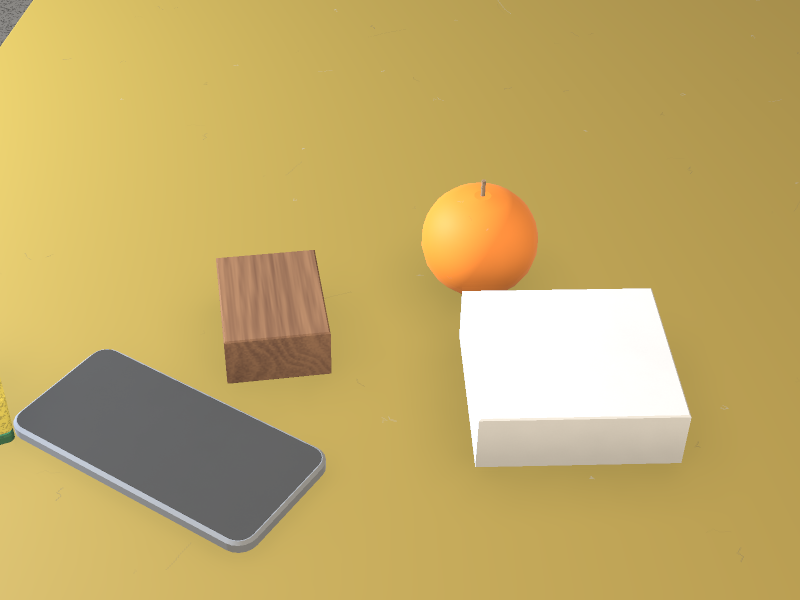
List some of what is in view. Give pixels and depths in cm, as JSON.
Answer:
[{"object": "phone", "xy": [172, 448], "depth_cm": 65.3}, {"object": "box", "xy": [570, 378], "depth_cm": 66.0}]

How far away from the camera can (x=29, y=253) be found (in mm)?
789

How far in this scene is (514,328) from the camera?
0.69 meters

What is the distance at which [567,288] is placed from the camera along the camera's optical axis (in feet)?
2.53

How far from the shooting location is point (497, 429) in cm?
64.0

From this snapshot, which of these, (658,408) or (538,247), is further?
(538,247)

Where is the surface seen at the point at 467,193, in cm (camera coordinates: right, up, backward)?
(3.8, 6.1, -73.9)

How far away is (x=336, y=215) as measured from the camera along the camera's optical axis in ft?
2.71

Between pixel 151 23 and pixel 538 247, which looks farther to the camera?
pixel 151 23

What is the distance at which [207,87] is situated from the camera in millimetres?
946

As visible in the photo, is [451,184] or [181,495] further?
[451,184]

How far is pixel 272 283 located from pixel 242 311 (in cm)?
2.9

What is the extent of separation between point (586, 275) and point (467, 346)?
0.13 m

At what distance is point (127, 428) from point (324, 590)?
14.2 cm

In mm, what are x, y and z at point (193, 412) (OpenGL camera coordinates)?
(-107, -58, -673)

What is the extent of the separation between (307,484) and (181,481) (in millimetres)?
62

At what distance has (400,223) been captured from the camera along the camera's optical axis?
0.82m

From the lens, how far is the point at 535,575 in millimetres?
605
